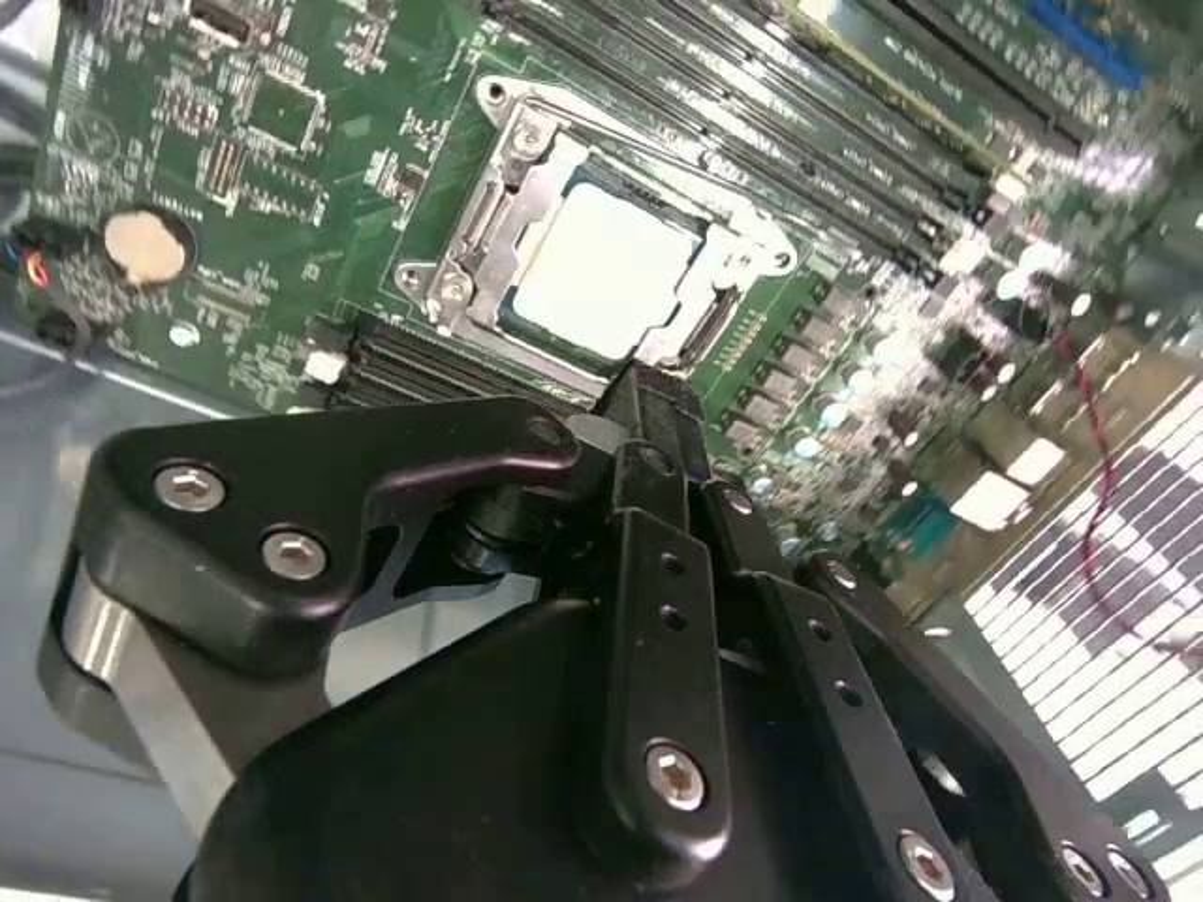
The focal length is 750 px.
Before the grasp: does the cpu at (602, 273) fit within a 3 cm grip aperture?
Nope.
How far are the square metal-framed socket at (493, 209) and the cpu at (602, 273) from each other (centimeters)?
3.5 cm.
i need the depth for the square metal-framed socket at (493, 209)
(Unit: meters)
0.202 m.
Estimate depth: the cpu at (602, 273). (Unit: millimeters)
213 mm.
